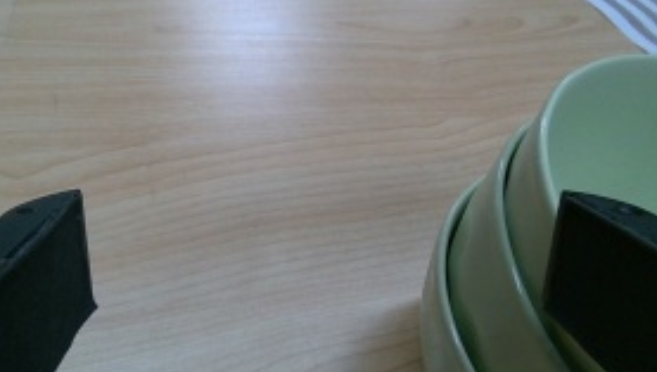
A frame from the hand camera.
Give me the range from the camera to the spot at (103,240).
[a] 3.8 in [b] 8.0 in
[b]
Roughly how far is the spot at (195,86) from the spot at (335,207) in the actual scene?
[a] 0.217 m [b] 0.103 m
[b]
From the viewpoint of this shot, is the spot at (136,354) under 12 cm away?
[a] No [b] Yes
[a]
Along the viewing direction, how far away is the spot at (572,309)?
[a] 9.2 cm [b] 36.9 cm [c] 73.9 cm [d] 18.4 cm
[a]
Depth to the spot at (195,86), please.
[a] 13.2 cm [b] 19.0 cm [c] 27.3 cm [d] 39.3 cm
[c]
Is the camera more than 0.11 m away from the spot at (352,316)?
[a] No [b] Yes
[b]
